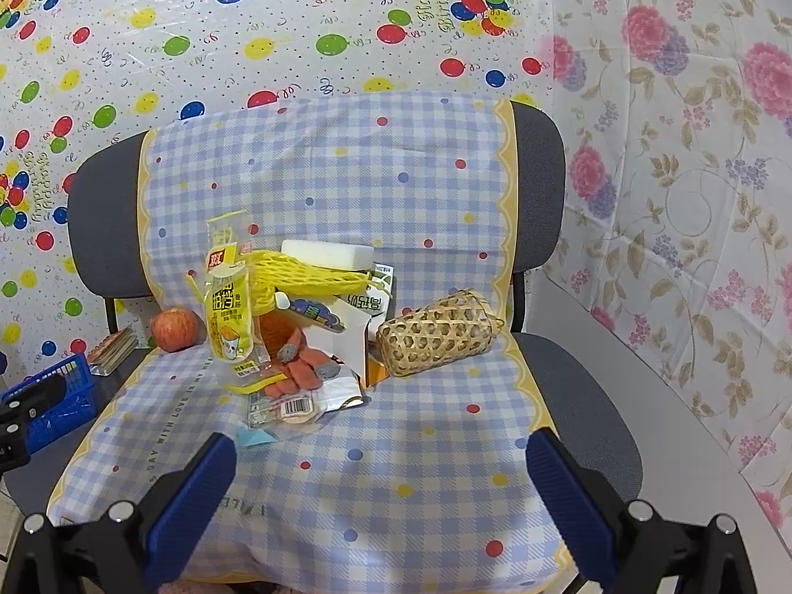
Before I go further, how long is the woven bamboo basket (cm)? No need to be exact.
15 cm
How wide should I open the fingers to get around the woven bamboo basket (cm)? No need to be exact.
7 cm
Tell me the distance from the viewpoint to the orange plush toy. In cm, please. No need to be exact.
41 cm
Which of the red apple and the white sponge is at the front, depth-wise?
The white sponge
